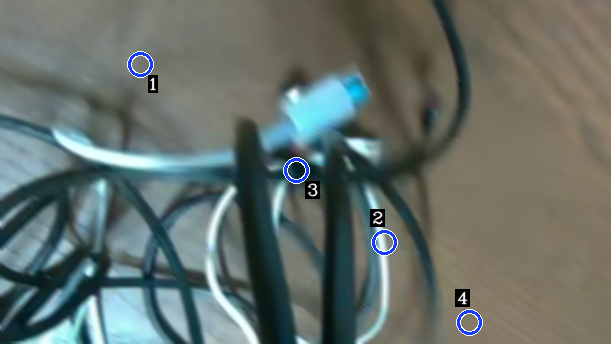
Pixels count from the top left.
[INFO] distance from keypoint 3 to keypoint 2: 2 inches
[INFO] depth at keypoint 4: 12 inches
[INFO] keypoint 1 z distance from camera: 10 inches
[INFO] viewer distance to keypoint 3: 10 inches
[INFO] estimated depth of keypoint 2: 11 inches
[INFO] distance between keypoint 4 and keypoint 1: 8 inches
